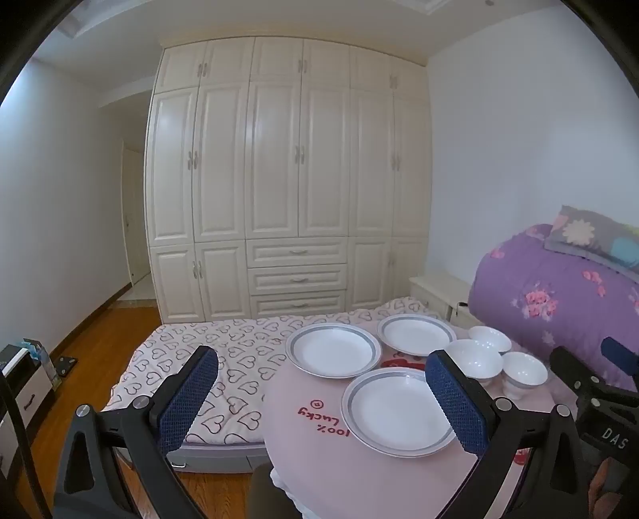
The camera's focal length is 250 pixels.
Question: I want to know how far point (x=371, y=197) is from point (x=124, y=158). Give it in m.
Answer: 2.99 m

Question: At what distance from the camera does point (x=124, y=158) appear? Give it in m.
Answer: 2.23 m

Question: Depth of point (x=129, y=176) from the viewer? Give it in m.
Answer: 2.35 m

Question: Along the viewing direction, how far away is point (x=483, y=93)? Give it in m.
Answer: 0.80 m

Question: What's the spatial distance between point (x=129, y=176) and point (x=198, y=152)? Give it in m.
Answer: 2.28 m

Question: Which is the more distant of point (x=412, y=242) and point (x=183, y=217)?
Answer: Point (x=412, y=242)

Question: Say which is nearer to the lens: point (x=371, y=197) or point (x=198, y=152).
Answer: Point (x=198, y=152)

